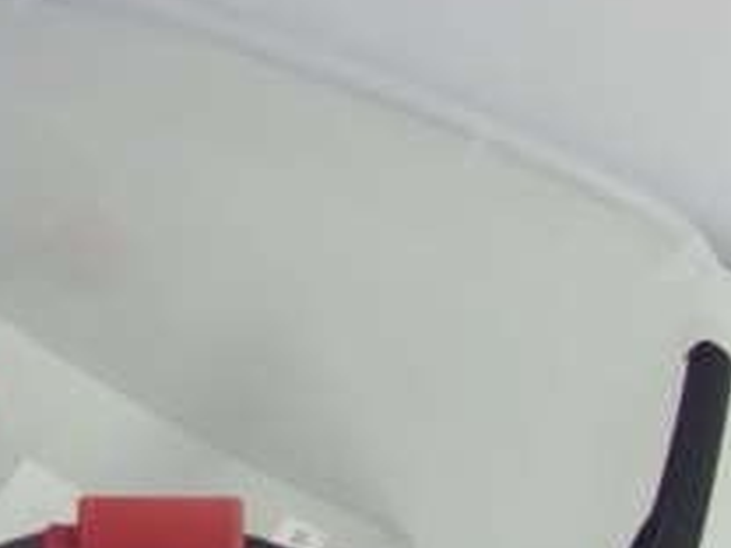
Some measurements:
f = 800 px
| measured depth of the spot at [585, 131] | 17.8 inches |
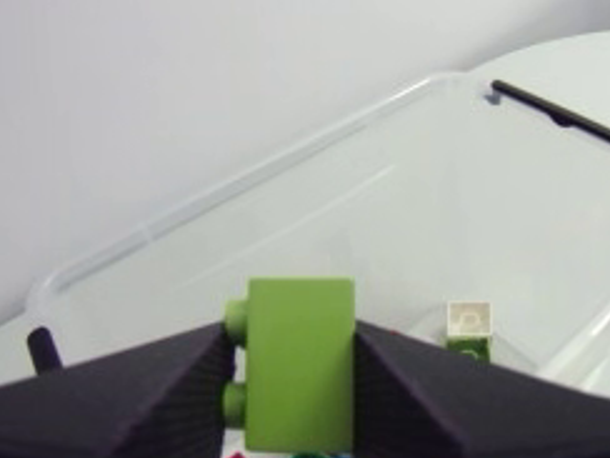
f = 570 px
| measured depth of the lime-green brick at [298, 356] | 3.7 inches |
